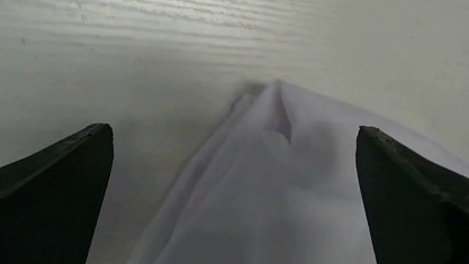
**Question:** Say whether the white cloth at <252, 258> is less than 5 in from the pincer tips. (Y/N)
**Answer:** Y

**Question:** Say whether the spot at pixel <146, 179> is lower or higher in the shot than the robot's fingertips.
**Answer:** lower

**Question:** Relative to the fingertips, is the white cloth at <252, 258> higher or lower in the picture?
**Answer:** lower

